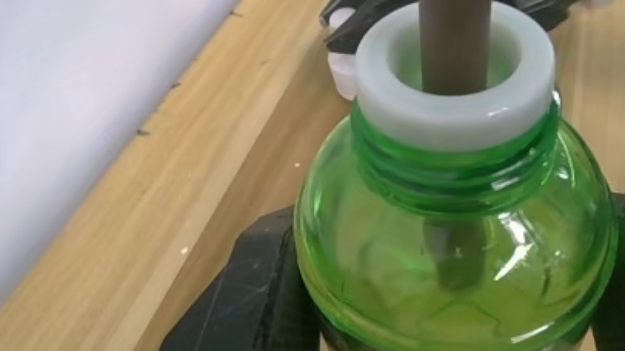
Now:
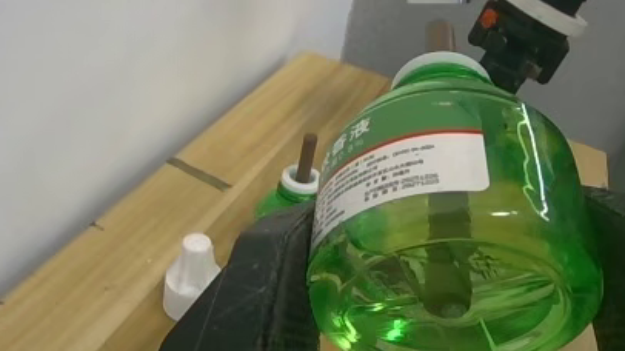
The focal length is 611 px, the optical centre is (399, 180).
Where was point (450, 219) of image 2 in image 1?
moved
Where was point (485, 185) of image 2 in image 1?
moved
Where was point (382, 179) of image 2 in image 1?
moved
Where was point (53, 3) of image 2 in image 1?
out of view
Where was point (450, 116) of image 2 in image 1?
moved
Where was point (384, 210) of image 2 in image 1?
moved
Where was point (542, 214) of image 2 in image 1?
moved
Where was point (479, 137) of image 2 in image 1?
moved
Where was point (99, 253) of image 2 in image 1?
[247, 34]
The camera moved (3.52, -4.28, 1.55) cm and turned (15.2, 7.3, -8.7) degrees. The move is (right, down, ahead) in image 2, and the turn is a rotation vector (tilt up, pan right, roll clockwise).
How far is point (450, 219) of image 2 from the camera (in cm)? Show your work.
Match in image 1: it moved, so can't triangulate
Depth by eye ~ 7.7 cm
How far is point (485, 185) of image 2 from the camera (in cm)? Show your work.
Match in image 1: it moved, so can't triangulate
Depth by eye ~ 7.9 cm
